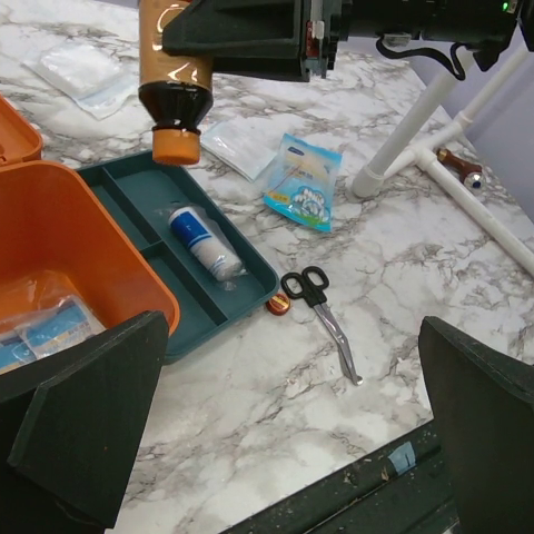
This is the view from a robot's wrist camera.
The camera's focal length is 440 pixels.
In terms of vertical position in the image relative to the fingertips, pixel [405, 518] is further down.
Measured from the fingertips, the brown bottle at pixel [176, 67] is 19.2 cm away.
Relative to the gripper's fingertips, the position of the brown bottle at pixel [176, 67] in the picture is higher.
